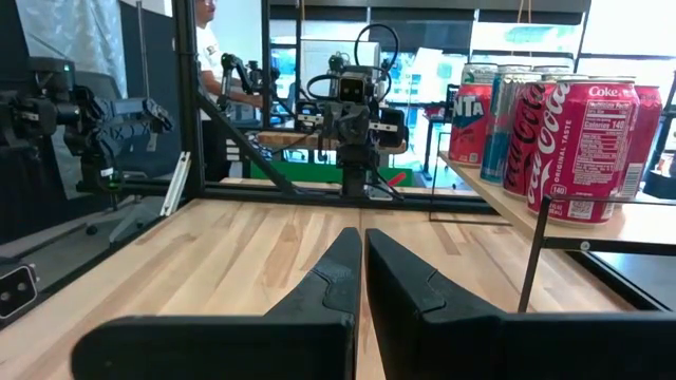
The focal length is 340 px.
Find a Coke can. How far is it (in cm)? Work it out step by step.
Pixel: (649, 114)
Edges: (630, 199), (650, 85)
Apparent span = sqrt((650 - 630)^2 + (199 - 85)^2) = 116 px
Actual span ≈ 11.2 cm
Depth = focal length * actual span / apparent span = 340 * 11.2 / 116 = 32.8 cm
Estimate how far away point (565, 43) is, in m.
3.675
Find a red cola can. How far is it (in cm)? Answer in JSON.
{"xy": [593, 105], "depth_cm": 27.1}
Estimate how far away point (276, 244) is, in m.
0.536
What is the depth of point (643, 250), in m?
0.285
